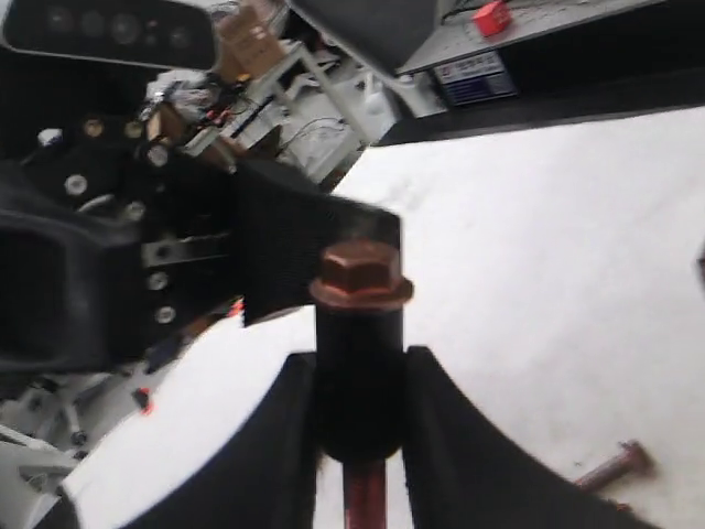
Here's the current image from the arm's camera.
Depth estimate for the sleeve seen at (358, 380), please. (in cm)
10.6 centimeters.
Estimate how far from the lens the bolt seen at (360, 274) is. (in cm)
10.4 centimeters.
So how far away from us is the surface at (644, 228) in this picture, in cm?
39.2 centimeters.
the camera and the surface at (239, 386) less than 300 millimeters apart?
No.
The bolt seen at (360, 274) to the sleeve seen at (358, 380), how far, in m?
0.021 meters.
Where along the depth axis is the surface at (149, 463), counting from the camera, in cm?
57.5 centimeters.
